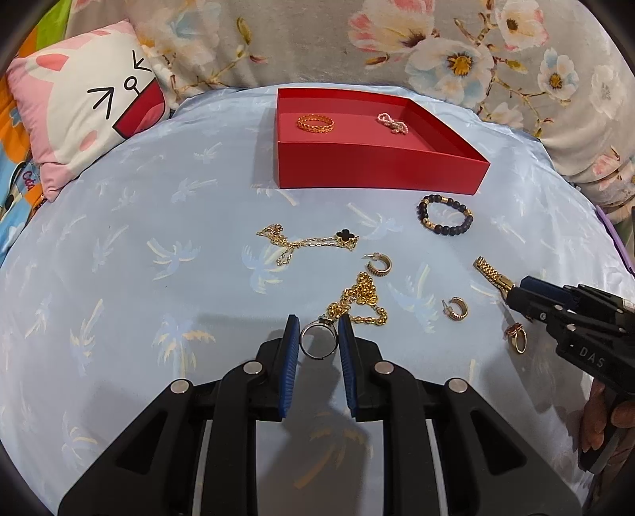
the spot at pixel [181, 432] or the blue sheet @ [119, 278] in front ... The spot at pixel [181, 432]
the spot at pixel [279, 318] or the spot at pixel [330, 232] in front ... The spot at pixel [279, 318]
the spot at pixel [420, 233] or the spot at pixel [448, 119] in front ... The spot at pixel [420, 233]
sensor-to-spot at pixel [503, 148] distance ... 368 mm
